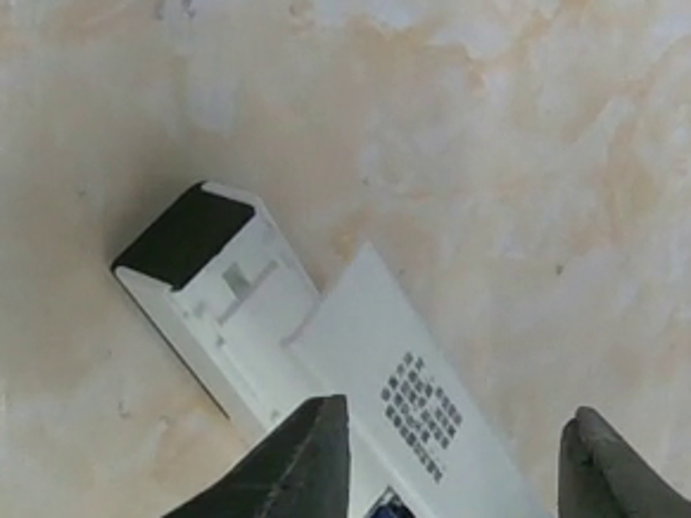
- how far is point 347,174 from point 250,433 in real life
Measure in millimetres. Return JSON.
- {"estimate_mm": 69}
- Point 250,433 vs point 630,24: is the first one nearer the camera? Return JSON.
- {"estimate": true}
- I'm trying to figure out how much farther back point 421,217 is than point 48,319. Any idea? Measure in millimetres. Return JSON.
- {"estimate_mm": 69}
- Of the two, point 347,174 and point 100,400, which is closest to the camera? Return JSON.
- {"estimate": "point 100,400"}
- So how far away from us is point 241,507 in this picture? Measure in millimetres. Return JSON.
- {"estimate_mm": 102}
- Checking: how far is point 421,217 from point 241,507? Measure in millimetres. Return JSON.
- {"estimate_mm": 188}
